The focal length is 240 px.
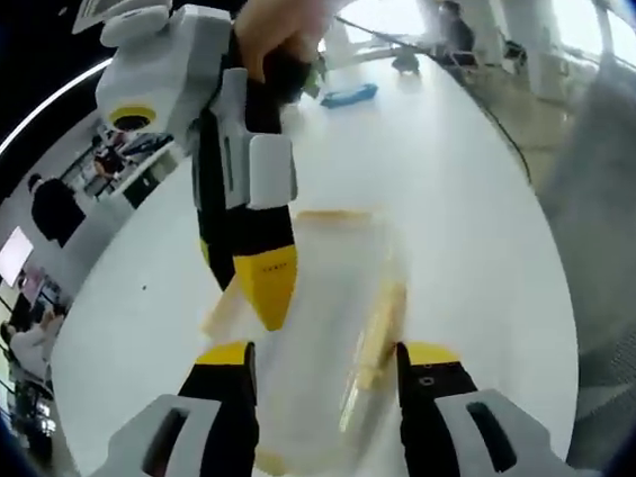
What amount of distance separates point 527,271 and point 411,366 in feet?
0.542

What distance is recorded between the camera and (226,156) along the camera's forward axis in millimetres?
93

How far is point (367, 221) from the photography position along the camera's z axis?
0.871 ft

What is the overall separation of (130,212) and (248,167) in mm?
2838

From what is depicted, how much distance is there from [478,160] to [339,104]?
49.9 centimetres

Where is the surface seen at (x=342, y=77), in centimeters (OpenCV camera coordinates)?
(13.0, -88.6, 108.9)

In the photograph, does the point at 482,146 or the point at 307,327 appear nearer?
the point at 307,327

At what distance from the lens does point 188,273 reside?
0.321 meters

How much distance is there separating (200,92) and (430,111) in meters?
0.493

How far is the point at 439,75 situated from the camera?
25.05 inches

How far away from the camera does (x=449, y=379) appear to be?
6.3 cm

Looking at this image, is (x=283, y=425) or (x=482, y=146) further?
(x=482, y=146)

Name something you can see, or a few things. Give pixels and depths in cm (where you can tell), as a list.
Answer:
- clear plastic container (324, 300)
- round white table (465, 221): 21.2 cm

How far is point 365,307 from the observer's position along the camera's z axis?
19.5cm

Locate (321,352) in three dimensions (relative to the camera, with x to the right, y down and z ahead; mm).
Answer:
(2, 94, 180)

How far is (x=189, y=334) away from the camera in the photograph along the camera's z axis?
0.238m

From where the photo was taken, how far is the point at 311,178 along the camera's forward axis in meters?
0.377

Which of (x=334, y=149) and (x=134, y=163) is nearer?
(x=334, y=149)
